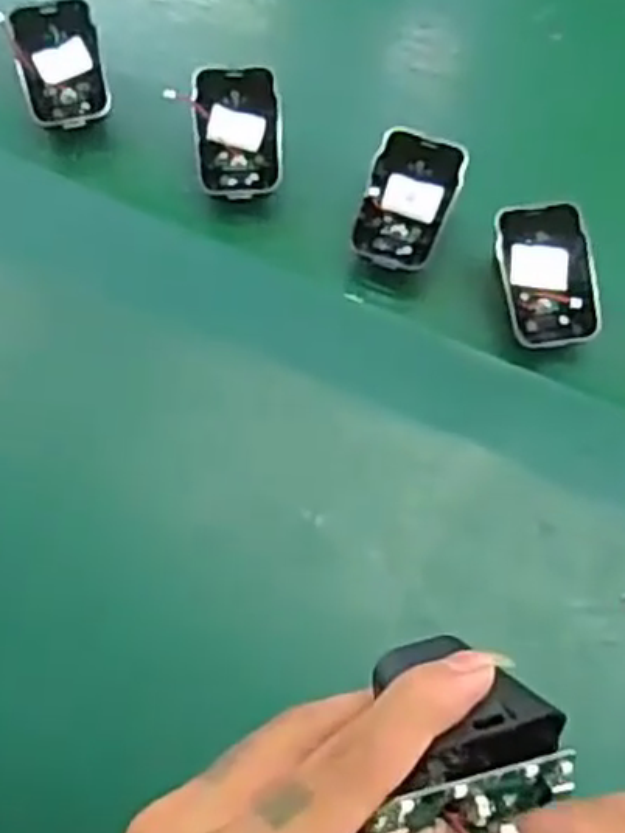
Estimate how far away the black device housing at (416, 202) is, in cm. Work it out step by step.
Edges: (428, 137), (386, 272)
Actual size ≈ 7.1 cm
Size in the image = √((428 - 386)² + (272 - 137)²) = 141 px
Focal length ≈ 1010 px
Distance from the camera = focal length · actual size / size in the image = 1010 · 7.1 / 141 = 50.9 cm
